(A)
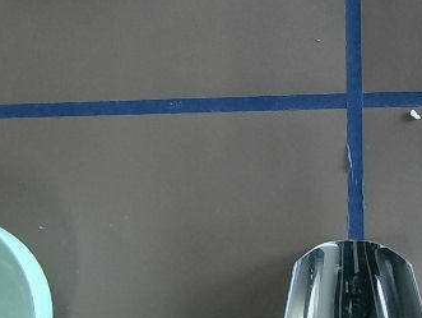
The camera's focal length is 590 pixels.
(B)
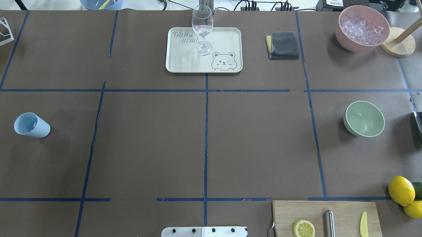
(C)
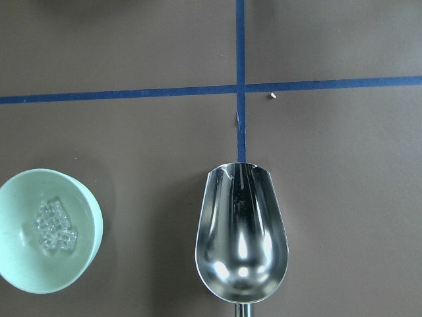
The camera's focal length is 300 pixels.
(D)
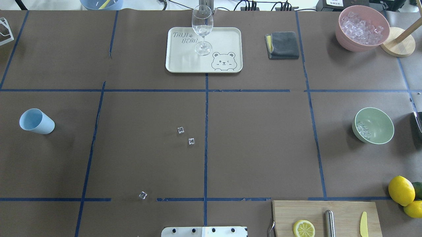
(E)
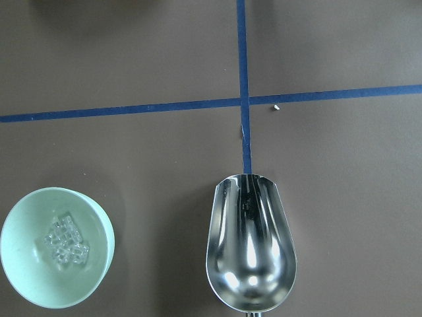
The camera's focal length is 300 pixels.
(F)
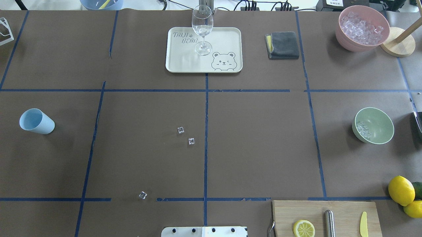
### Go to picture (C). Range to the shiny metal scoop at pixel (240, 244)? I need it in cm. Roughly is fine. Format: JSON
{"result_cm": 33}

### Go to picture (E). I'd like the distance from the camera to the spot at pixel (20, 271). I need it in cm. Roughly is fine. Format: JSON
{"result_cm": 37}

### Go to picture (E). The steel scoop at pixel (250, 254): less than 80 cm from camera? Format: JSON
{"result": true}

